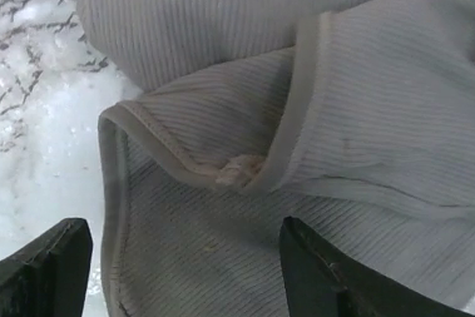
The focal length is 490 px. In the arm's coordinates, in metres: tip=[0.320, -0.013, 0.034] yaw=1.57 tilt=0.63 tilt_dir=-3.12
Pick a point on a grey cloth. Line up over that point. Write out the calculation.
Grey cloth: pixel (377, 90)
Spot straight below the gripper: (185, 228)
Error right in the picture ≈ 0.050 m
Error up in the picture ≈ 0.043 m
Picture right, in the arm's axes = (cos(yaw), sin(yaw)) = (cos(1.57), sin(1.57)) = (0.001, 1.000)
Picture up, in the arm's axes = (-sin(yaw), cos(yaw)) = (-1.000, 0.001)
Move = error right × picture right + error up × picture up = 0.050 × (0.001, 1.000) + 0.043 × (-1.000, 0.001) = (-0.043, 0.050) m
Goal = tip + move = (0.320, -0.013) + (-0.043, 0.050) = (0.277, 0.037) m
Distance to move = √((-0.043)² + 0.050²) = 0.066 m
Lined up before the move (within 0.02 m)? 0.066 ≥ 0.02, so no
